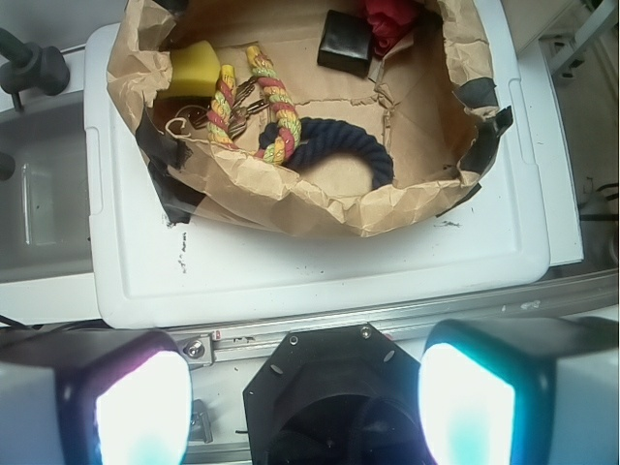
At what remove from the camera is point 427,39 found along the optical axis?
0.260 m

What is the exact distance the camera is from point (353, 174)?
28.8 cm

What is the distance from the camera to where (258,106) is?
11.24 inches

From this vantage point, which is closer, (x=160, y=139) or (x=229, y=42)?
(x=160, y=139)

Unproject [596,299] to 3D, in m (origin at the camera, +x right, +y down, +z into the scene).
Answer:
(0.289, 0.060, 0.278)

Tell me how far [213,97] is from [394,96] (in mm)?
163

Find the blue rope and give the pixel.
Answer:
[341, 147]

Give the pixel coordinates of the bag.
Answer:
(320, 208)

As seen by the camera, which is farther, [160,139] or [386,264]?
[386,264]

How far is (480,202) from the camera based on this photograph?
11.17 inches

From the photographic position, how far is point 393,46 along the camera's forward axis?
0.271m

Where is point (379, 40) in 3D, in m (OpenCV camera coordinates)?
(0.074, -0.173, 0.272)

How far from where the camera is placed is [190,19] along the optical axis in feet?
0.871

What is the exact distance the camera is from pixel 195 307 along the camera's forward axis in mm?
281

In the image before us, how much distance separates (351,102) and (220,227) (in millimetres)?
166

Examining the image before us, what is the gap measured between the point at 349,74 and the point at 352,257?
0.170 meters

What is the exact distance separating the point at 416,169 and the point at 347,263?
106 mm

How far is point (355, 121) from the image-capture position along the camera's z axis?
29.2 cm
